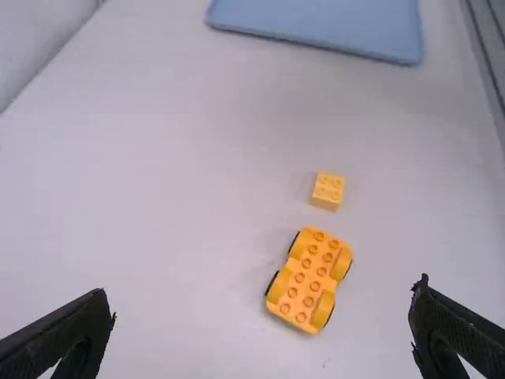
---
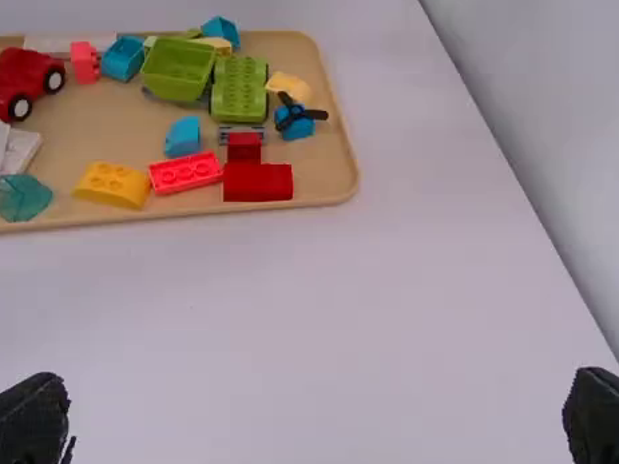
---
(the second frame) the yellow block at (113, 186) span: 2 inches.
